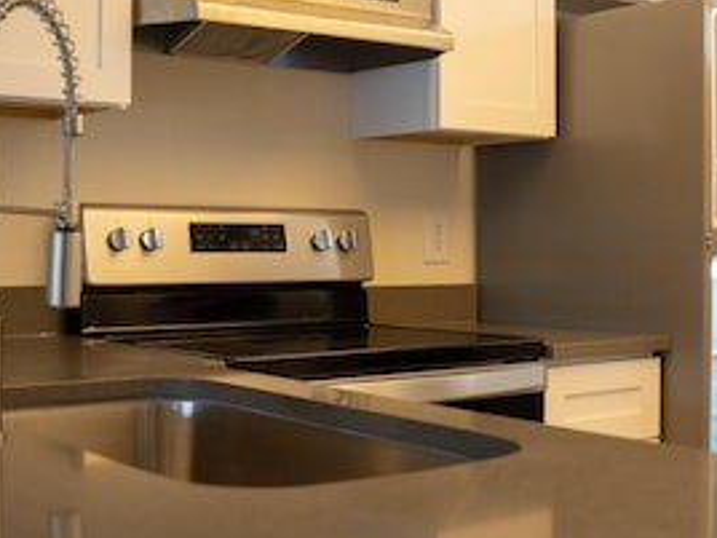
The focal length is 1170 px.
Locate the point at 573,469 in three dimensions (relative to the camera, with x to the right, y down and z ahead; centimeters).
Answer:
(19, 17, 103)

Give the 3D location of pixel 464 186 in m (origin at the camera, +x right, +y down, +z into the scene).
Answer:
(0.29, -0.23, 3.22)

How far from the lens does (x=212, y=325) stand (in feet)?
8.54

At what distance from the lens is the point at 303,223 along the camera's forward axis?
110 inches

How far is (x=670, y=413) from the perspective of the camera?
2820 millimetres

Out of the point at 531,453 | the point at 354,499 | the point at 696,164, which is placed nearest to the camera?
the point at 354,499

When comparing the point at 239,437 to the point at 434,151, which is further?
the point at 434,151

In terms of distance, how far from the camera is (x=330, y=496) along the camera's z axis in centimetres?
88

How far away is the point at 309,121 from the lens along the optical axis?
9.45ft

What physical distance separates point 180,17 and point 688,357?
1.41 metres

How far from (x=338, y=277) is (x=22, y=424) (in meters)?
1.41

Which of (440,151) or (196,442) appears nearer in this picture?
(196,442)

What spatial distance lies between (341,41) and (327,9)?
0.25ft

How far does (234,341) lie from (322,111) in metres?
0.71

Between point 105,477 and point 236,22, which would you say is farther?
point 236,22

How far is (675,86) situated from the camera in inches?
108

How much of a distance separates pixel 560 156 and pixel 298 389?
167cm

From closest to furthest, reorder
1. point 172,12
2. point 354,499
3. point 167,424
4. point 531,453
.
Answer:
point 354,499
point 531,453
point 167,424
point 172,12

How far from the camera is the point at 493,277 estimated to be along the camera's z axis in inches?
126

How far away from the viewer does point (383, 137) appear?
294 centimetres

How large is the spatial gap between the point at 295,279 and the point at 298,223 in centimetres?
14

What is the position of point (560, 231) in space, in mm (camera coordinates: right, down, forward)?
(515, -96, 3025)

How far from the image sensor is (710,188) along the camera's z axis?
8.84 ft
